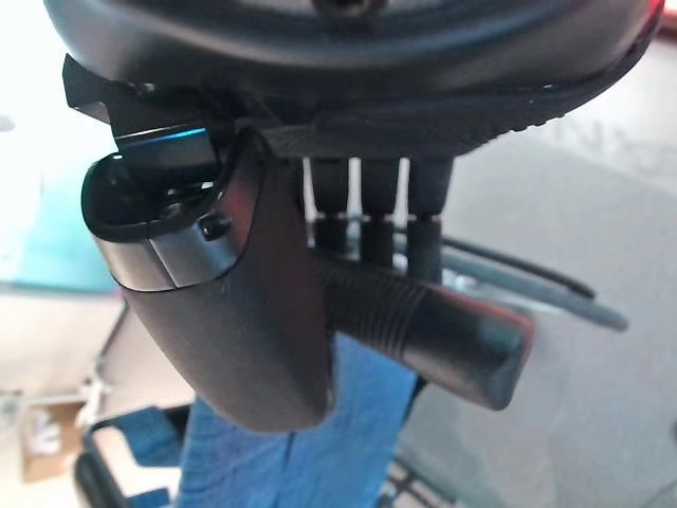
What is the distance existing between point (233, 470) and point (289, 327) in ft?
0.521

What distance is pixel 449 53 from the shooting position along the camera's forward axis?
46 millimetres

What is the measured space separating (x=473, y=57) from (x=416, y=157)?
42 mm

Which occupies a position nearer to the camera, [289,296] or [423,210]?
[289,296]

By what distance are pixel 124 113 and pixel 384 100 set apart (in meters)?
0.043

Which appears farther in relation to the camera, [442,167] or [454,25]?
[442,167]

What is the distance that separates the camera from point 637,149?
0.697m

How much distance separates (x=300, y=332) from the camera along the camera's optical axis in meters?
0.076

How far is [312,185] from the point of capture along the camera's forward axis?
0.140 m

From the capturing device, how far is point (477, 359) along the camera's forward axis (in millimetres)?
97

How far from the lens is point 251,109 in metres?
0.058

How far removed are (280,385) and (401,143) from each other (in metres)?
0.065

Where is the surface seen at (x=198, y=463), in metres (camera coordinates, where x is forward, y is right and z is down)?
(0.170, -0.074, 0.106)

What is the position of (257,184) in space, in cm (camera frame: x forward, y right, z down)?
(6.0, -1.5, -1.5)

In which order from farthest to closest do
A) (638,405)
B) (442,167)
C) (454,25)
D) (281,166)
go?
(638,405) → (442,167) → (281,166) → (454,25)

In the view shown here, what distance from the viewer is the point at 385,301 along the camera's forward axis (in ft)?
0.367

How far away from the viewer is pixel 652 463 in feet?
1.945

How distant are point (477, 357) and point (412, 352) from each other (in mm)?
20

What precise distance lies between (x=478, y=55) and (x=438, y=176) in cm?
8.9

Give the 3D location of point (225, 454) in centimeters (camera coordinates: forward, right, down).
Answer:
(17.0, -5.9, 10.1)

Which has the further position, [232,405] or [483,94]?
[232,405]

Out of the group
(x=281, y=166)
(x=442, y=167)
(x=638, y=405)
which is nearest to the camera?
(x=281, y=166)

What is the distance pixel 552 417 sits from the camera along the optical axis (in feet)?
2.339
